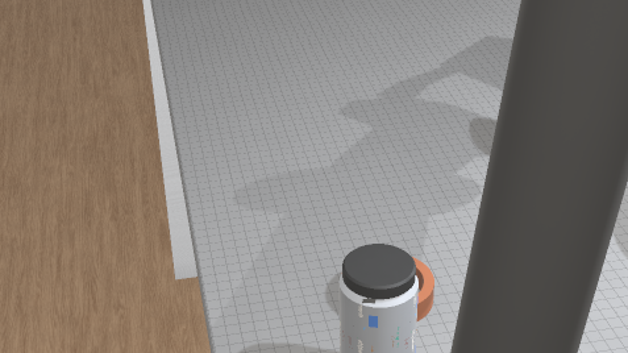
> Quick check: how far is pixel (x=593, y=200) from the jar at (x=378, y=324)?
22.0 in
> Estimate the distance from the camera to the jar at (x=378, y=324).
34.8 in
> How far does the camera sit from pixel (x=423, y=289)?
41.3 in
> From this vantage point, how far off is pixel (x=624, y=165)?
13.3 in
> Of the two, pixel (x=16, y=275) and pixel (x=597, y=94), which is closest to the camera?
Pixel (x=597, y=94)
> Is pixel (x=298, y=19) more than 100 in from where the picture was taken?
Nope
